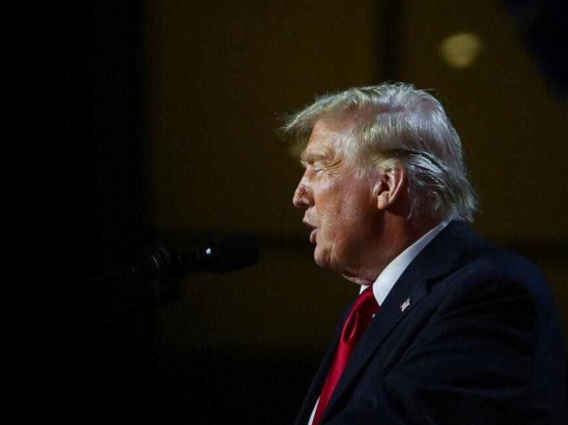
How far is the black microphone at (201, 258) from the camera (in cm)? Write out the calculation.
Edge pixels: (128, 273), (259, 249)
Real size across the line of sight ≈ 16.1 cm
Size in the image = √((259 - 128)² + (273 - 249)²) = 133 px
Focal length ≈ 5860 px
Depth = focal length · real size / size in the image = 5860 · 16.1 / 133 = 709.4 cm
